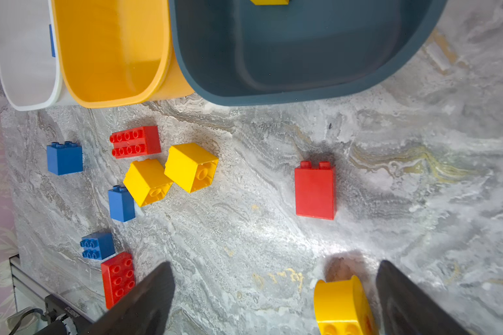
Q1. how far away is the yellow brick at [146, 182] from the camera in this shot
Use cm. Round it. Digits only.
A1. 25

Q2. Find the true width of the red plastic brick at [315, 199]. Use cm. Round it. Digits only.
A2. 3

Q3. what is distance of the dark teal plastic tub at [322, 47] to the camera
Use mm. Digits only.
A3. 175

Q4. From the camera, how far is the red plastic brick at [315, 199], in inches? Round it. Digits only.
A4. 7

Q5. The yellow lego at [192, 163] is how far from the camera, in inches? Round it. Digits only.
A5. 8

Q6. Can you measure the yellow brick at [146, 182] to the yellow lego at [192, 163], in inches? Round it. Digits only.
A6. 3

